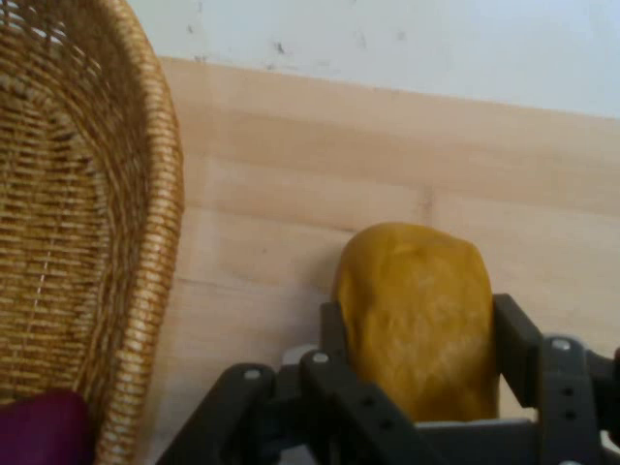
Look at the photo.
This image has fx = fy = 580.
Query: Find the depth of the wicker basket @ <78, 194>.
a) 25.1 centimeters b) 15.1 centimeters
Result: a)
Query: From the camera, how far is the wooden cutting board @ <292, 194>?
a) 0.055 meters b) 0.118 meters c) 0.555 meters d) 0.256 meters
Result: d)
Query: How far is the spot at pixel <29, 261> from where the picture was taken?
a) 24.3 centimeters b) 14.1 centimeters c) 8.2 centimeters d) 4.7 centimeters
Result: a)
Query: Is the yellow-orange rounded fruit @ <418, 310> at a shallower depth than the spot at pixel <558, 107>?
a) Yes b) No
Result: a)
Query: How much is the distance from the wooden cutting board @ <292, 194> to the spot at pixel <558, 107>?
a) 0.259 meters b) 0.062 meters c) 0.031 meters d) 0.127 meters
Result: d)
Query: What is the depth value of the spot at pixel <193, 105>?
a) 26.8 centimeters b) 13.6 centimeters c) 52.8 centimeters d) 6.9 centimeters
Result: a)
